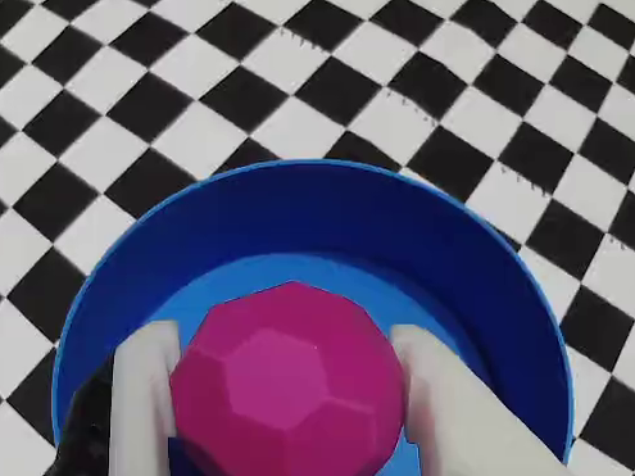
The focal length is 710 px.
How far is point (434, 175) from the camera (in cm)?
19.7
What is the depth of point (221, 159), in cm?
19.4
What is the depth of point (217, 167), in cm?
19.3
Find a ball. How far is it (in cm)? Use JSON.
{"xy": [286, 393], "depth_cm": 9.8}
